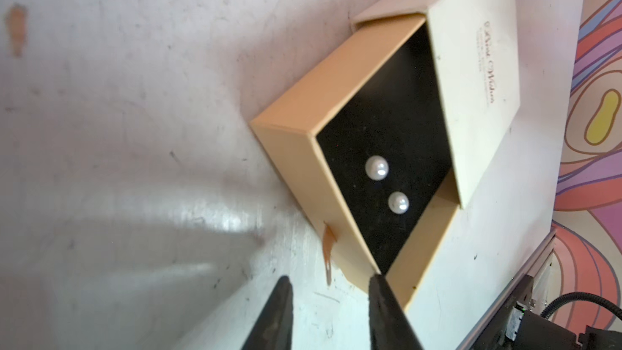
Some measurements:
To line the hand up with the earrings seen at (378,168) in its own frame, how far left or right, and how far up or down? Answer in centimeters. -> It's 1.8 cm right and 3.2 cm up.
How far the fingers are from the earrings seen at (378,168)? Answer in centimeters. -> Something like 4.3 cm.
